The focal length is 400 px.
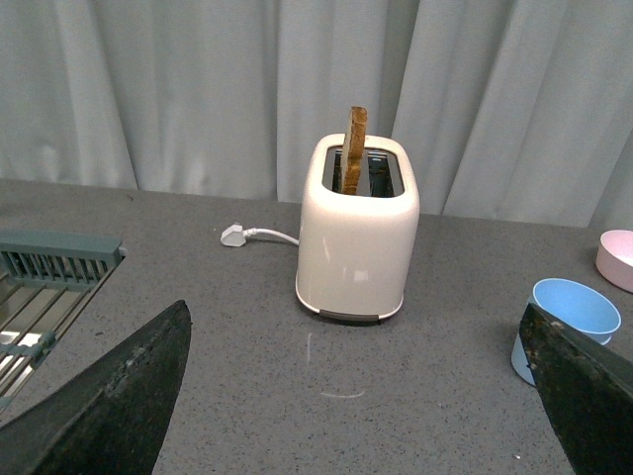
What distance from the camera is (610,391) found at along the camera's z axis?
0.072 m

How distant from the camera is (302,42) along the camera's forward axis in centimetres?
57.9

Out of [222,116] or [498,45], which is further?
[222,116]

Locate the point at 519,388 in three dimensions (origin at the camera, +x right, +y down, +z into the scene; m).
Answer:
(0.219, 0.156, 0.421)

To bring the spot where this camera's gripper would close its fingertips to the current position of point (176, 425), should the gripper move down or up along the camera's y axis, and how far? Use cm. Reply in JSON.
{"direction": "down", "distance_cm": 15.2}

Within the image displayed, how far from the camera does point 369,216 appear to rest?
1.319 feet

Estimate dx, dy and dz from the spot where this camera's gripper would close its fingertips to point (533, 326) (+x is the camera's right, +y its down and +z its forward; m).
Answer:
(0.042, 0.001, -0.008)

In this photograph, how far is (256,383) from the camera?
409 mm

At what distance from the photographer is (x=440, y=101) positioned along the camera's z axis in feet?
1.998

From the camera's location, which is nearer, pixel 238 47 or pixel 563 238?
pixel 238 47

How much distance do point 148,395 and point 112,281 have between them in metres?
0.519

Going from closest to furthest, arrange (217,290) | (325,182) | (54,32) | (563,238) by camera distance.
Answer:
(325,182) → (217,290) → (54,32) → (563,238)

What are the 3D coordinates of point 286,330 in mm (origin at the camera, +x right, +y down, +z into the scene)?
(-36, 104, 474)

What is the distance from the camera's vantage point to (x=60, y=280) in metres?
0.599

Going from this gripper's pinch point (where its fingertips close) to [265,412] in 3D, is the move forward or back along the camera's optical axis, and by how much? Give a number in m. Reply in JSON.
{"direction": "forward", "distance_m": 0.282}

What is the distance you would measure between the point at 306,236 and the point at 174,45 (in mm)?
400

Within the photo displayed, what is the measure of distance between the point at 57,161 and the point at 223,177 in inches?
12.46

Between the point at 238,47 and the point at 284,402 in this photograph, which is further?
the point at 238,47

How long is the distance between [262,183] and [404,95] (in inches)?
11.42

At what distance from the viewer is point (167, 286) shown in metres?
0.530

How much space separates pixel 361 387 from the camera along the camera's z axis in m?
0.413

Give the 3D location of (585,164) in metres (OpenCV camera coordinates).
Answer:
(0.448, -0.131, 0.651)

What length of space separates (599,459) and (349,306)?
39.1cm

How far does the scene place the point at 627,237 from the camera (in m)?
0.639

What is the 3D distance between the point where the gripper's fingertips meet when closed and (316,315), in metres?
0.402

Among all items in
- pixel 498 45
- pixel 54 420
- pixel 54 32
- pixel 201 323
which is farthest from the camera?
pixel 54 32
